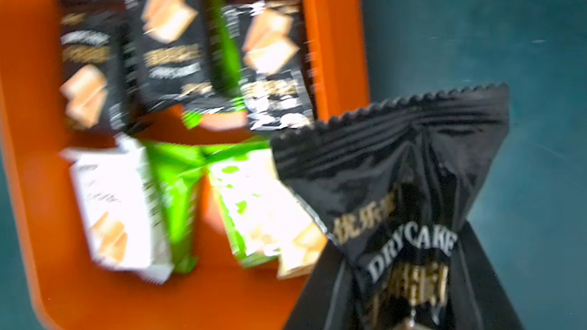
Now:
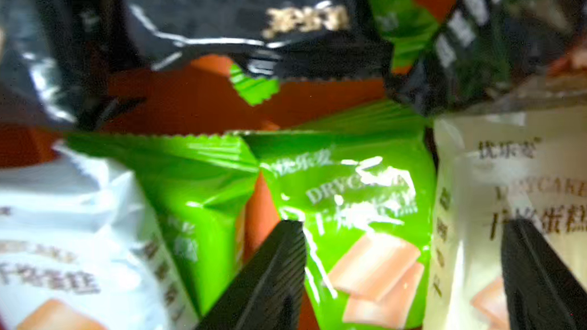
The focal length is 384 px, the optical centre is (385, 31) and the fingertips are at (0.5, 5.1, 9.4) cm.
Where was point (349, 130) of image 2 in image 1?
[239, 149]
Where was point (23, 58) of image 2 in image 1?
[110, 102]
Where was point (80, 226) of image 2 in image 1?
[121, 169]
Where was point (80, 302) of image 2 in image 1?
[112, 213]
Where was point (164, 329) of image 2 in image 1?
[148, 230]
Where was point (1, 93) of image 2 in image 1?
[99, 118]
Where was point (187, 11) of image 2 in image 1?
[159, 90]
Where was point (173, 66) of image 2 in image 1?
[159, 108]
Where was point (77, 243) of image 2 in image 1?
[114, 183]
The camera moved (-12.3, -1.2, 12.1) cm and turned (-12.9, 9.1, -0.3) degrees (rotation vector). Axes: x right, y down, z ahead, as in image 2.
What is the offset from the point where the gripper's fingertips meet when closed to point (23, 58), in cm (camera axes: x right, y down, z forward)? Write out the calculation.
Match in image 1: (110, 102)
Lens distortion: small, but non-square pixels can throw off triangulation
Depth by eye ≈ 7.5 cm
Right of the camera = (x - centre x) * depth / focal length = (23 - 385) * 7.5 / 384 = -7.1 cm
Down from the camera = (y - centre y) * depth / focal length = (58 - 31) * 7.5 / 384 = 0.5 cm
From the fingertips = (right, down, depth) - fingertips = (-7.1, 0.5, 7.5) - (0.5, 5.1, 9.4) = (-7.6, -4.6, -1.9) cm
Would the fingertips close on that exact spot? no
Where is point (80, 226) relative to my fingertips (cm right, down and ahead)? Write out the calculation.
Match in image 1: (121, 169)
Lens distortion: small
Corrected for the turn = (121, 169) rotated by (12.9, -9.1, 0.3) degrees = (38, 87)
Disparity in y = 87 - 226 = -139 px
Pixels from centre = 87 - 31 = 56 px
Depth = (focal length * move down - pixels from centre * move ahead) / disparity = (384 * (-1.2) - 56 * 12.1) / (-139) = (-460.8 - 677.6) / (-139) = -1138.4 / (-139) = 8.2 cm
Right of the camera ≈ -6.6 cm
Down from the camera ≈ 3.9 cm
From the fingertips = (right, down, depth) - fingertips = (-6.6, 3.9, 8.2) - (0.5, 5.1, 9.4) = (-7.1, -1.2, -1.2) cm
Would the fingertips close on that exact spot? no
